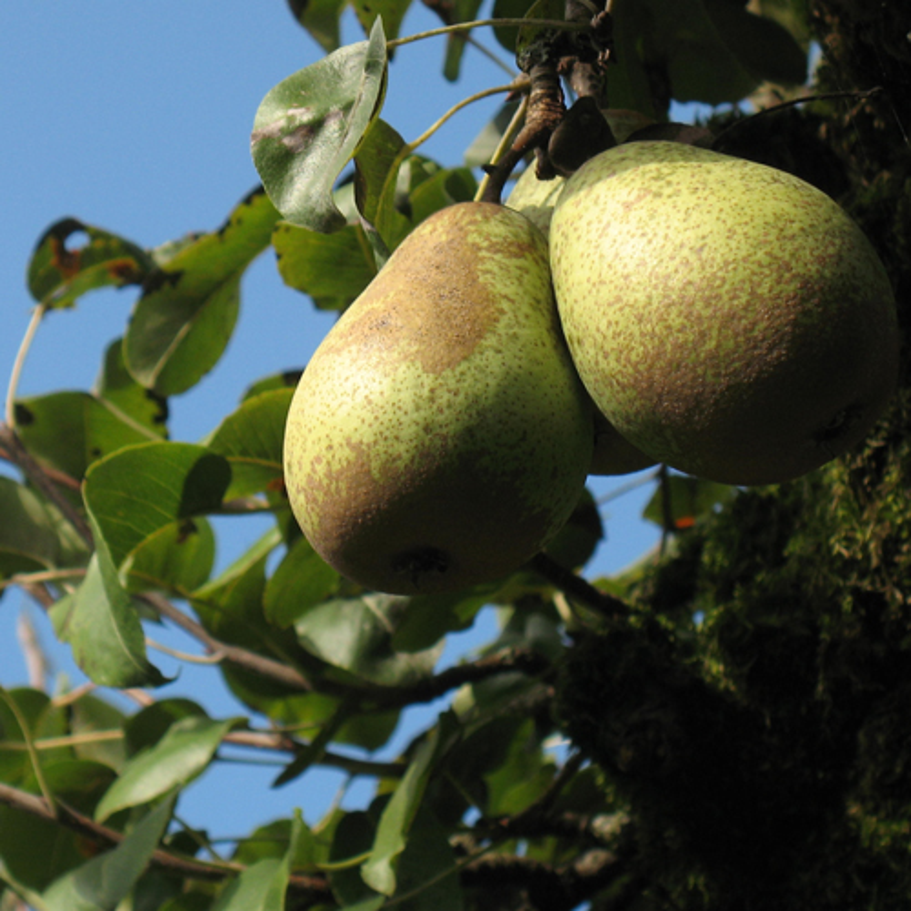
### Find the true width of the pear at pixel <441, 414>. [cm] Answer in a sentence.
To grasp the pear at pixel <441, 414>, the gripper must open about 5.9 cm.

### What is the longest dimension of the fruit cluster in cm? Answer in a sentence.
End to end, the fruit cluster spans about 12.2 cm.

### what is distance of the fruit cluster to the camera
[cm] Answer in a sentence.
The camera sees the fruit cluster at a depth of 32.8 cm.

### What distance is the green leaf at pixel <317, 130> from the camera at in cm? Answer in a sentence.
The green leaf at pixel <317, 130> appears at a camera distance of 34.2 cm.

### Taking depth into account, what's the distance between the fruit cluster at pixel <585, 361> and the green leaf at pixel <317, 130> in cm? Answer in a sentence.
The distance from the fruit cluster at pixel <585, 361> to the green leaf at pixel <317, 130> is 7.5 cm.

